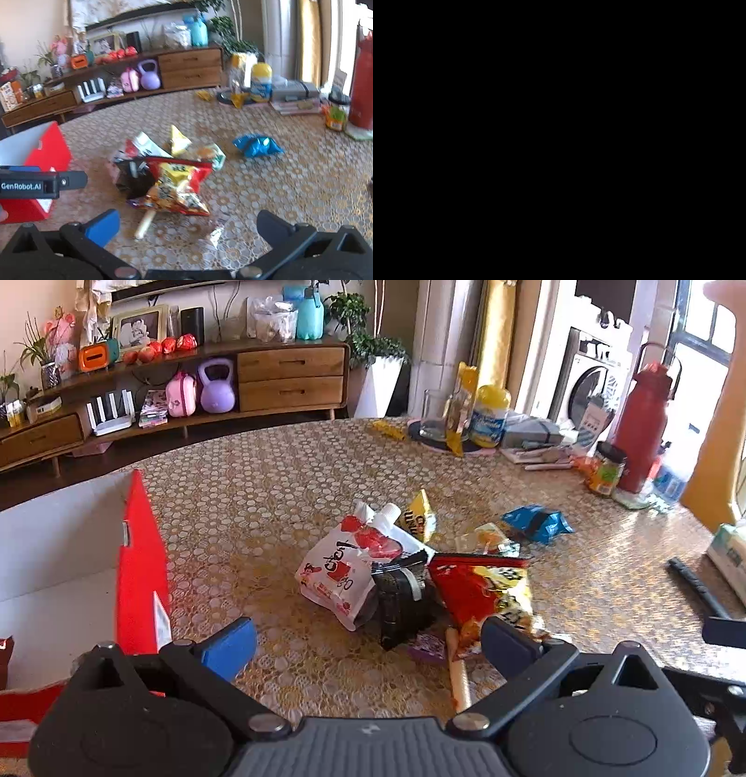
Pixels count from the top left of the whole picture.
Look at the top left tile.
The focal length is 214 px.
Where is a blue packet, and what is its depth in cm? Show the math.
Location: (256, 146)
Opposite edges: (256, 133), (259, 157)
Apparent span = √((259 - 256)² + (157 - 133)²) = 24 px
True span ≈ 4.4 cm
Depth = focal length × true span / apparent span = 214 × 4.4 / 24 = 39.2 cm
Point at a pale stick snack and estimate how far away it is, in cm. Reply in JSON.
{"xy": [144, 226], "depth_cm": 29.3}
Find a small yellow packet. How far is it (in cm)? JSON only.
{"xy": [179, 138], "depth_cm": 41.9}
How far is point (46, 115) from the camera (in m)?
1.792
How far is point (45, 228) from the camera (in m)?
0.311
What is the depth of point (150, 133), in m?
0.521
